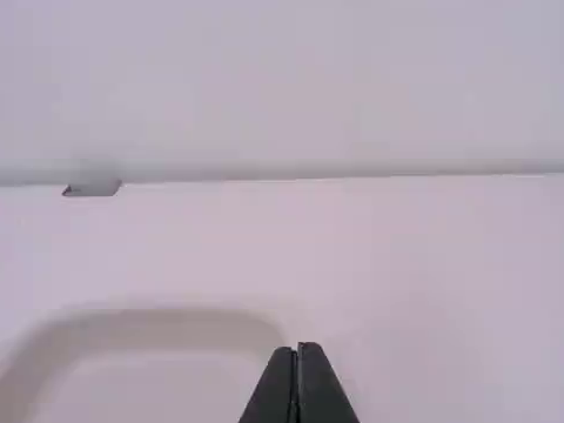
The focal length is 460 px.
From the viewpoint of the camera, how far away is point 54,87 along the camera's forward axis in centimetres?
53.9

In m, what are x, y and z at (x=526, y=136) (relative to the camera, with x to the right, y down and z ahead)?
(0.306, -0.093, 0.560)

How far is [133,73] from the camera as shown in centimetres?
52.9

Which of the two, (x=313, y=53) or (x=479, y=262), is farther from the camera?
(x=313, y=53)

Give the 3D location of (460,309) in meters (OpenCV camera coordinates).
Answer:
(0.144, 0.079, 0.368)

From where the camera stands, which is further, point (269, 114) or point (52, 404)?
point (269, 114)

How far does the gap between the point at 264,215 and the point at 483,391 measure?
27.4 centimetres

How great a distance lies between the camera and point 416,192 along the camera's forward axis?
1.746 ft

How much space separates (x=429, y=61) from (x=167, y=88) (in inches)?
11.96

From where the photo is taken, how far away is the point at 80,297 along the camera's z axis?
1.309 feet

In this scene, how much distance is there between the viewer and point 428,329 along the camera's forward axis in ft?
1.154

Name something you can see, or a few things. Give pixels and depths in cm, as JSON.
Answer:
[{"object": "white dish", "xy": [119, 397], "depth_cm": 31.0}]

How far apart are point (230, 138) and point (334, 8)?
191mm

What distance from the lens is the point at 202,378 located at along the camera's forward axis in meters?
0.320

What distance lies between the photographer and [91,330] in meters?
0.333

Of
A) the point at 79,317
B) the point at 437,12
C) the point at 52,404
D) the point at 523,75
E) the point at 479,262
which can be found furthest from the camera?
the point at 523,75

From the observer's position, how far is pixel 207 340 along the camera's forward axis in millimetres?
338

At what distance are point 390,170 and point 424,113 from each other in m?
0.083
